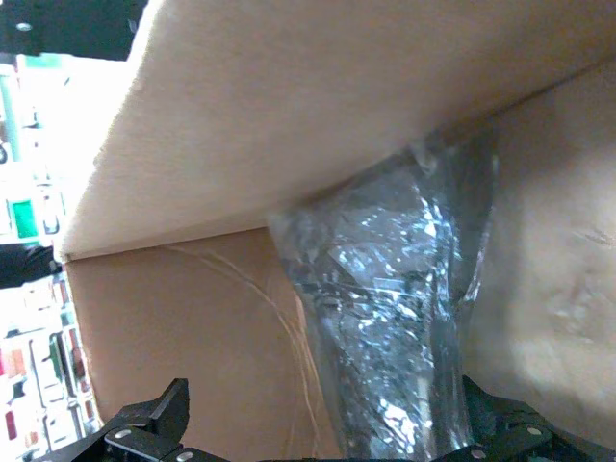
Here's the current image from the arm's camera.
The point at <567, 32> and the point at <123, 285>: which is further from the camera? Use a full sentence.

Between the point at <567, 32> and the point at <123, 285>, the object deeper in the scene is the point at <123, 285>.

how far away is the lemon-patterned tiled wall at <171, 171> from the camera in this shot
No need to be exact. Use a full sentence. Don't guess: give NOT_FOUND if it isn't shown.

NOT_FOUND

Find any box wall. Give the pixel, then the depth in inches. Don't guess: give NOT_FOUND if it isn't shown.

<290, 115>, 4 inches

